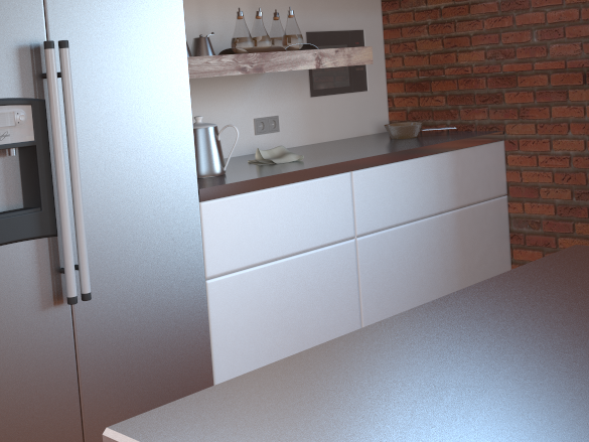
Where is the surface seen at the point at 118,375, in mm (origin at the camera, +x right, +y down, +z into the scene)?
(-566, 490, 2879)

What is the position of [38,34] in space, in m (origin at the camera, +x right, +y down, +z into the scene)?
(-0.76, -0.55, 2.57)

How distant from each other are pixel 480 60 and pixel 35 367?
2.79 metres

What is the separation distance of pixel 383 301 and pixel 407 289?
171mm

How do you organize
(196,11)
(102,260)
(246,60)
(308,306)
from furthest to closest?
1. (196,11)
2. (308,306)
3. (246,60)
4. (102,260)

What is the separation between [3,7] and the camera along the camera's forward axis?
8.14ft

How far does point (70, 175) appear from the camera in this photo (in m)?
2.64

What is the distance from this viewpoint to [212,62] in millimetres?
3144

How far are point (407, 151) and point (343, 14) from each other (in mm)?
1084

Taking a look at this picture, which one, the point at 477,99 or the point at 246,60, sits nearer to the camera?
the point at 246,60

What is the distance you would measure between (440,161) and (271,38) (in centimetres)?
96

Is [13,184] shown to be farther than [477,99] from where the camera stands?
No

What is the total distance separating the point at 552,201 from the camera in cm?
436

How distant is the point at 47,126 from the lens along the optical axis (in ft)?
8.59

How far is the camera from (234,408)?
3.21 ft

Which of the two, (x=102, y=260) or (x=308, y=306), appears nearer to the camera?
(x=102, y=260)

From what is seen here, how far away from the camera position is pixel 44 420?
2.70m

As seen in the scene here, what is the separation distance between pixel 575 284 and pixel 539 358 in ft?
1.15

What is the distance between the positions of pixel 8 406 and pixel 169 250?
0.71m

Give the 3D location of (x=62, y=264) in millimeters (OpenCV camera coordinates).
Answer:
(-707, 131, 2697)

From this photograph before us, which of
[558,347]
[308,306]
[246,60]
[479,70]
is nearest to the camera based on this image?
[558,347]

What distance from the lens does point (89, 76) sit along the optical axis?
8.87 ft

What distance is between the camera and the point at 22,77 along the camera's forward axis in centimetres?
254
